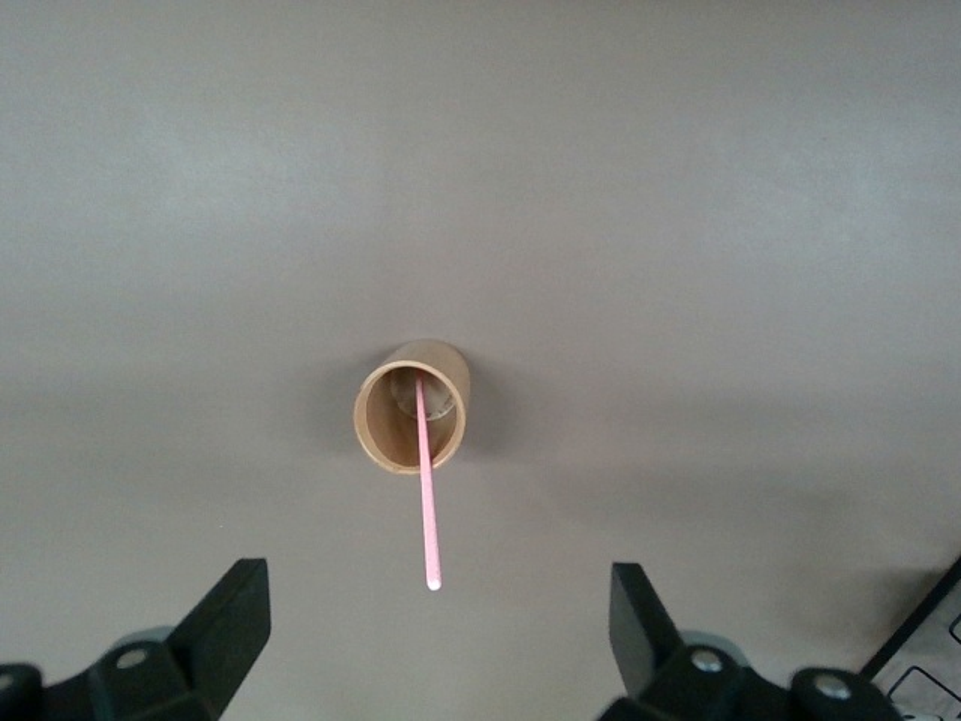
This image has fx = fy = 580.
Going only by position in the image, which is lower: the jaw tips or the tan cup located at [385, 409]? The jaw tips are lower in the image.
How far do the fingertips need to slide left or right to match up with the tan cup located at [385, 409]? About 2.7 inches left, I think.
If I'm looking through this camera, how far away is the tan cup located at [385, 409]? I'd estimate 18.9 inches.
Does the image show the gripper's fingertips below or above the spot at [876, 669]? In the image, the gripper's fingertips are above the spot at [876, 669].
